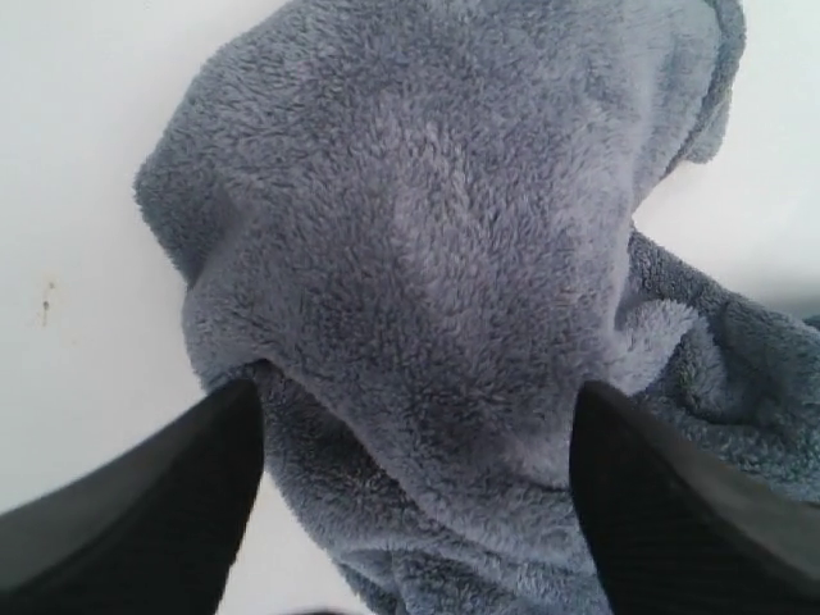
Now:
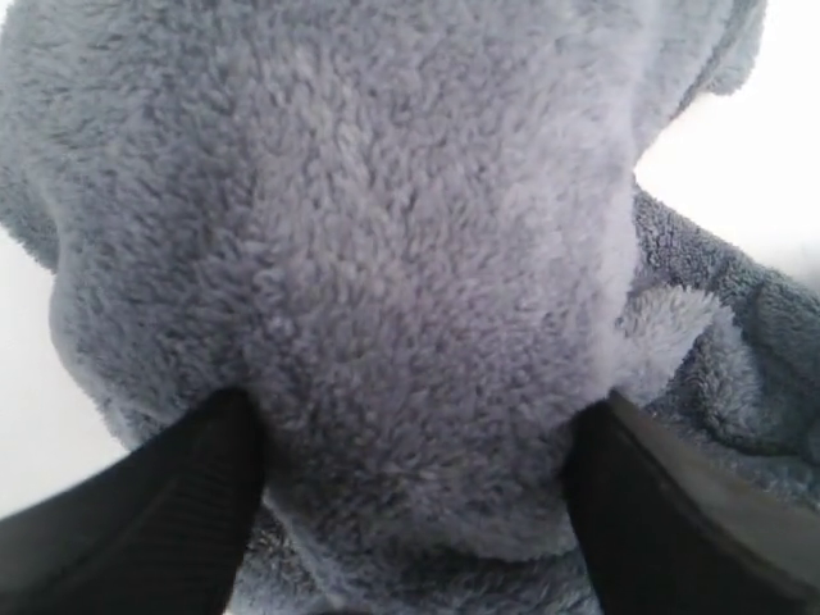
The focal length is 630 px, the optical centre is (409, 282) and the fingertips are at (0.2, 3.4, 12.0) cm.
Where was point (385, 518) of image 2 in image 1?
[464, 428]
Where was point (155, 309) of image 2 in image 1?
[309, 273]
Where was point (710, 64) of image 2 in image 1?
[687, 143]
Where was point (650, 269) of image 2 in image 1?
[644, 291]
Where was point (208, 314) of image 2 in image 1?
[351, 278]
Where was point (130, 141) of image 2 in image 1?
[310, 170]
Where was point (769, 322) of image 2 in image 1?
[732, 330]
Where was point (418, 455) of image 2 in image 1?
[493, 383]
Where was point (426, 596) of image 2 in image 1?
[490, 499]
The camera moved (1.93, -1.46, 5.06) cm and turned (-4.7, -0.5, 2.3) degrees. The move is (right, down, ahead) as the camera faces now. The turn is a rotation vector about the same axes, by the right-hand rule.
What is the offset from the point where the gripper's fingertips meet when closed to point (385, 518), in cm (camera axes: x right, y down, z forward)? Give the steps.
Same point in image 1: (464, 428)
Lens distortion: small
With the camera's turn undone = (464, 428) rotated by (4.7, 0.5, -2.3) degrees = (473, 372)
Disparity in y = 372 - 518 = -146 px
Pixels from centre = 372 - 282 = 90 px
Depth = (focal length × move down - pixels from centre × move ahead) / disparity = (630 × (-1.46) - 90 × 5.06) / (-146) = (-919.8 - 455.4) / (-146) = -1375.2 / (-146) = 9.4 cm
Right of the camera = (x - centre x) × depth / focal length = (385 - 409) × 9.4 / 630 = -0.4 cm
Down from the camera = (y - centre y) × depth / focal length = (518 - 282) × 9.4 / 630 = 3.5 cm
Offset = (right, down, depth) - fingertips = (-0.4, 3.5, 9.4) - (0.2, 3.4, 12.0) = (-0.6, 0.1, -2.6) cm
Is that point where the fingertips would close? yes
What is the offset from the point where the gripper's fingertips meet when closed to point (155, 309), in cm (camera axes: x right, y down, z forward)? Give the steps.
Same point in image 1: (309, 273)
Lens distortion: small
With the camera's turn undone = (309, 273) rotated by (4.7, 0.5, -2.3) degrees = (313, 225)
Disparity in x = 313 - 155 = 158 px
Pixels from centre = 313 - 409 = -96 px
Depth = (focal length × move right - pixels from centre × move ahead) / disparity = (630 × 1.93 - (-96) × 5.06) / 158 = (1215.9 - (-485.76)) / 158 = 1701.66 / 158 = 10.8 cm
Right of the camera = (x - centre x) × depth / focal length = (155 - 409) × 10.8 / 630 = -4.4 cm
Down from the camera = (y - centre y) × depth / focal length = (309 - 282) × 10.8 / 630 = 0.5 cm
Offset = (right, down, depth) - fingertips = (-4.4, 0.5, 10.8) - (0.2, 3.4, 12.0) = (-4.6, -2.9, -1.2) cm
Is that point where the fingertips would close? no
